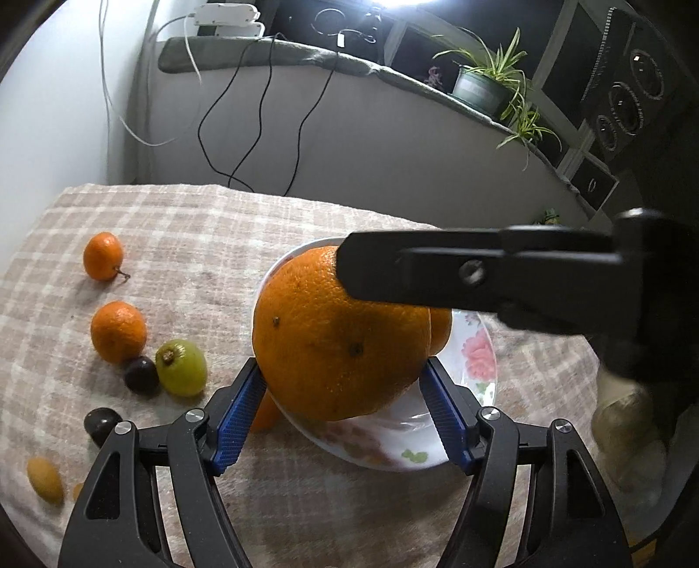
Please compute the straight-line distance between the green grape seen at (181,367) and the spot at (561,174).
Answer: approx. 103 cm
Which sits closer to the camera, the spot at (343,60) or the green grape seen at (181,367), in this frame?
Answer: the green grape seen at (181,367)
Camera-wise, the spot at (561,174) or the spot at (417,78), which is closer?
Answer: the spot at (561,174)
